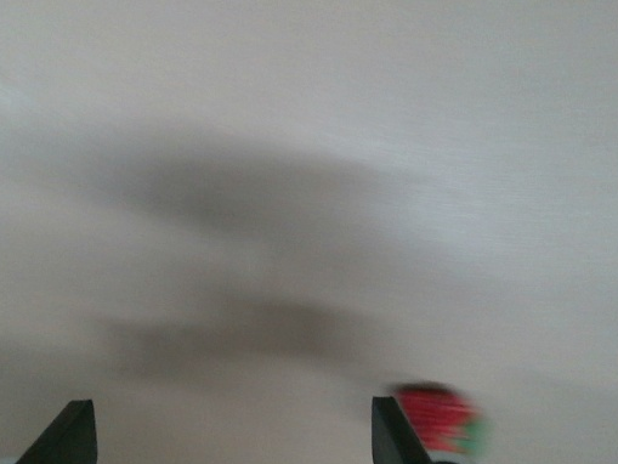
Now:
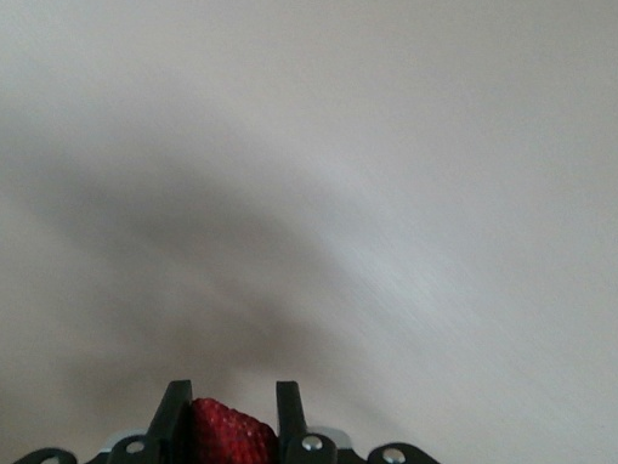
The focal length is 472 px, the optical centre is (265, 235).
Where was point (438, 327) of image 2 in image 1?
[454, 169]
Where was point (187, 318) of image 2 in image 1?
[230, 239]
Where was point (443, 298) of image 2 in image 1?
[449, 141]
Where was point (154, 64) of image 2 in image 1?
[126, 34]
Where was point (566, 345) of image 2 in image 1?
[583, 143]
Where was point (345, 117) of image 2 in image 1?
[304, 12]
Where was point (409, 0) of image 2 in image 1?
out of view
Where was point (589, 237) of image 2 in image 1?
[573, 32]
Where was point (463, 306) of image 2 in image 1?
[470, 142]
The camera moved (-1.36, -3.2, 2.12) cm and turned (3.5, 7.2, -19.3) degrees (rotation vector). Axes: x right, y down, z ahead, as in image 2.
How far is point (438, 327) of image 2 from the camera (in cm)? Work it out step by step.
Match in image 1: (454, 169)
Lens distortion: small
With the camera's turn undone = (454, 169) rotated by (-3.5, -7.2, 19.3) degrees = (395, 253)
Shift in y = 253 - 327 = -74 px
Pixels from centre = 253 - 235 = 18 px
Depth = (focal length * move down - pixels from centre * move ahead) / shift = (472 * (-3.2) - 18 * 2.12) / (-74) = (-1510.4 - 38.16) / (-74) = -1548.56 / (-74) = 20.9 cm
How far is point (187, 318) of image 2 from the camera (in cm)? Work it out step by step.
Match in image 1: (230, 239)
Lens distortion: small
With the camera's turn undone = (230, 239) rotated by (-3.5, -7.2, 19.3) degrees = (166, 246)
Shift in y = 246 - 318 = -72 px
Pixels from centre = 246 - 235 = 11 px
Depth = (focal length * move down - pixels from centre * move ahead) / shift = (472 * (-3.2) - 11 * 2.12) / (-72) = (-1510.4 - 23.32) / (-72) = -1533.72 / (-72) = 21.3 cm
